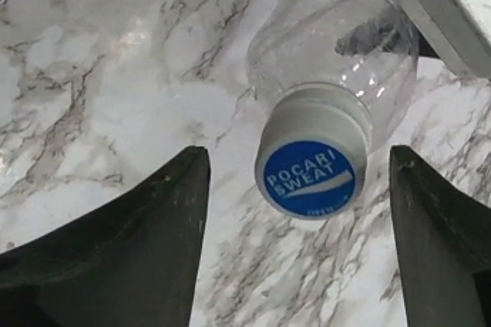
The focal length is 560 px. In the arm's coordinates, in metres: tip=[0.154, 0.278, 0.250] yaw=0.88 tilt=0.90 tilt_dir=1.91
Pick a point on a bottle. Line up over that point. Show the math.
Bottle: pixel (333, 56)
Going straight down, the gripper lands at: (296, 160)
Offset right in the image ~ 0.027 m
Offset up in the image ~ 0.025 m
Image right, in the arm's axes = (cos(yaw), sin(yaw)) = (cos(0.88), sin(0.88)) = (0.637, 0.771)
Image up, in the arm's axes = (-sin(yaw), cos(yaw)) = (-0.771, 0.637)
Move = offset right * image right + offset up * image up = 0.027 * (0.637, 0.771) + 0.025 * (-0.771, 0.637) = (-0.002, 0.037) m
Target = tip + move = (0.154, 0.278) + (-0.002, 0.037) = (0.152, 0.315) m
Distance to move = sqrt((-0.002)**2 + 0.037**2) = 0.037 m
Lined up to begin with (within 0.02 m)? 0.037 >= 0.02, so no
